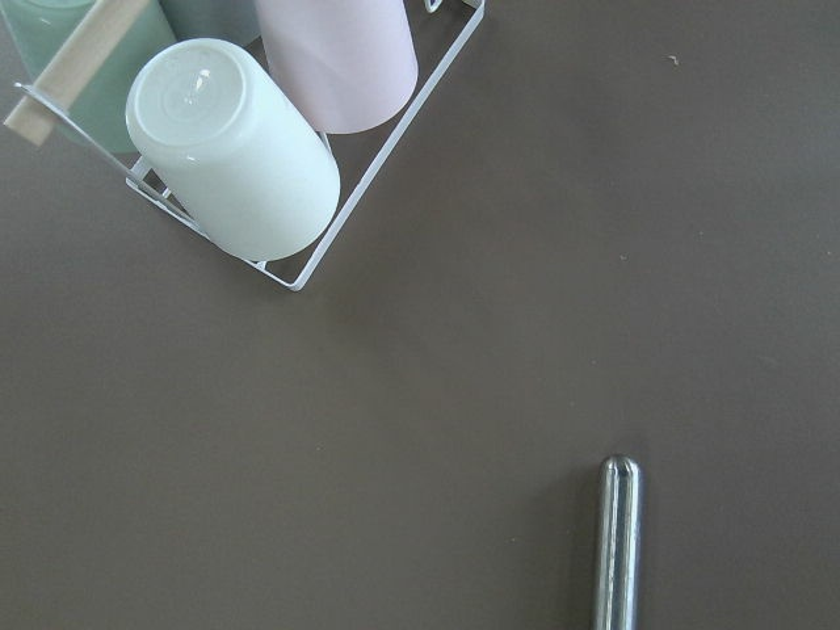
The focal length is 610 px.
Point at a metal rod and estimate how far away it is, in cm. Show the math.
Pixel: (620, 517)
Endpoints: (598, 542), (640, 544)
Apparent size = √((640 − 598)² + (544 − 542)²) = 42 px
Physical size ≈ 2.3 cm
Depth = focal length × physical size ÷ apparent size = 610 × 2.3 ÷ 42 = 33.4 cm
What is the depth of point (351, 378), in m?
0.374
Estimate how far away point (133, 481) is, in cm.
36.9
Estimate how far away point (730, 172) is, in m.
0.384
